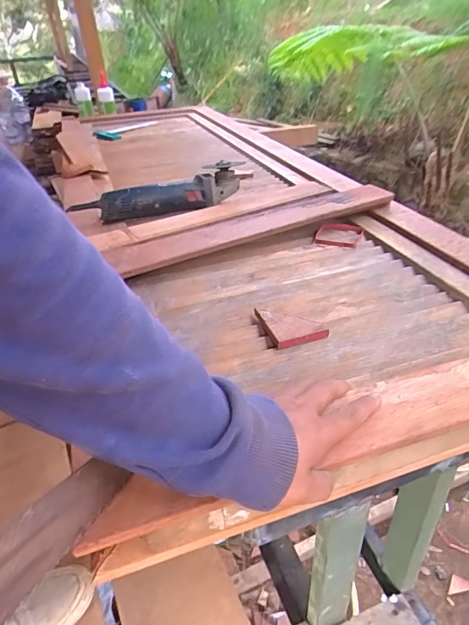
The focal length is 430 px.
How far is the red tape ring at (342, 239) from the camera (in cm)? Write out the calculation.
Opposite edges: (315, 233), (362, 237)
True size ≈ 7.9 cm
Apparent size = √((362 − 315)² + (237 − 233)²) = 47 px
Depth = focal length × true size / apparent size = 430 × 7.9 / 47 = 72.3 cm
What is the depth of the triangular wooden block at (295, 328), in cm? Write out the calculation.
Opposite edges: (254, 315), (329, 334)
True size ≈ 9.3 cm
Apparent size = √((329 − 254)² + (334 − 315)²) = 77 px
Depth = focal length × true size / apparent size = 430 × 9.3 / 77 = 51.9 cm
